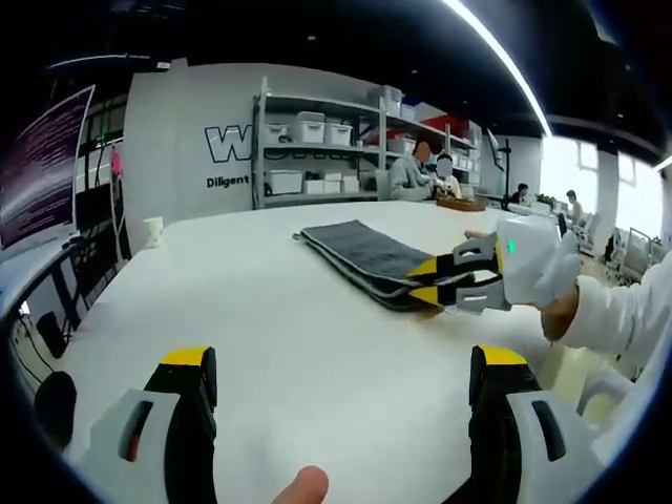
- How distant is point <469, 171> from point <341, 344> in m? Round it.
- 4.8 meters
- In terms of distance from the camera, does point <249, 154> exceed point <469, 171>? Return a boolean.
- false
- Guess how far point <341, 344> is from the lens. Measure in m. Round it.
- 0.2 meters
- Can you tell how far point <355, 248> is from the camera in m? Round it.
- 0.4 meters
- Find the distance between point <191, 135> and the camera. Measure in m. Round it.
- 1.9 meters
